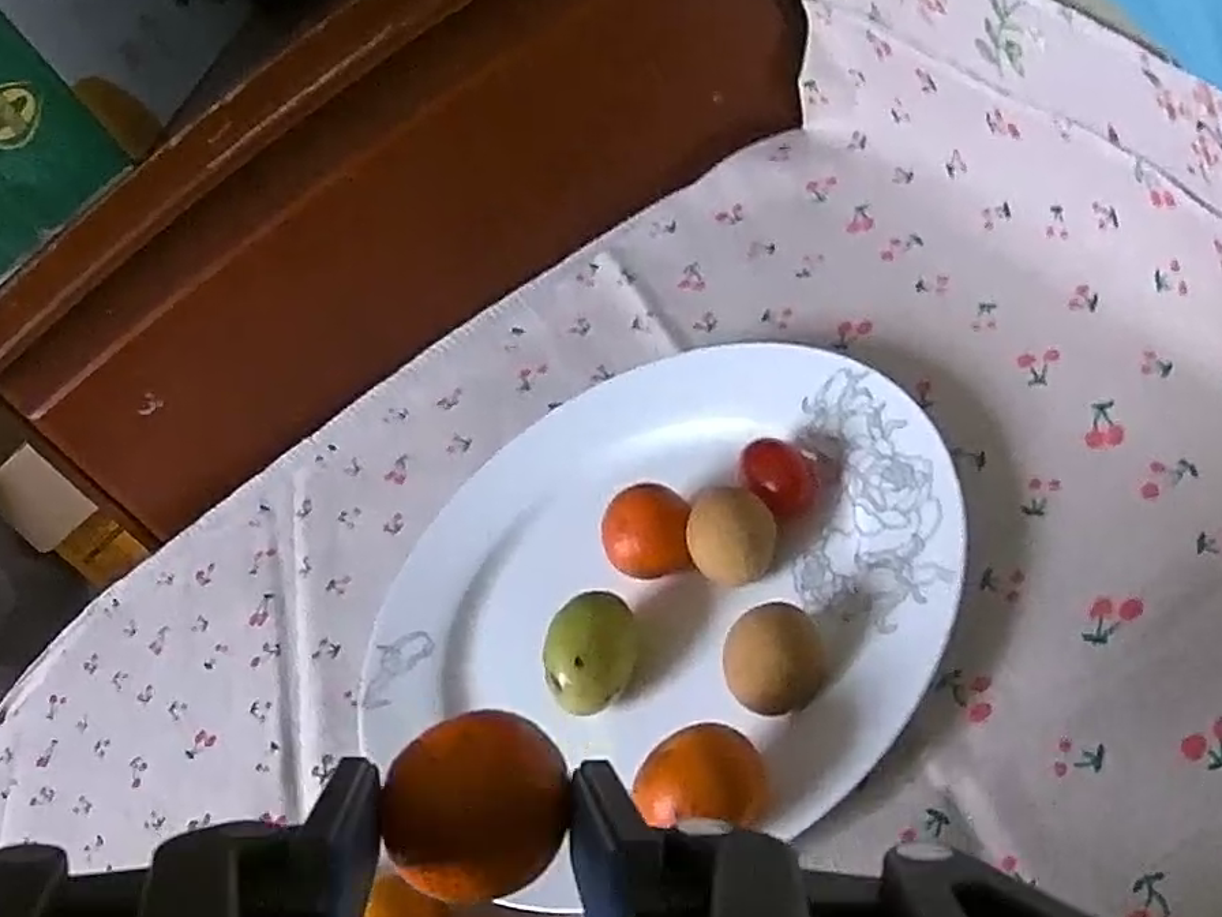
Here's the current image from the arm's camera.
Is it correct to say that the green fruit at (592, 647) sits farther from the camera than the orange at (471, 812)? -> yes
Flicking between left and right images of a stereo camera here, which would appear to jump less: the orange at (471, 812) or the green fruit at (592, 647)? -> the green fruit
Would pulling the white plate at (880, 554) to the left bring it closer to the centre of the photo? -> yes
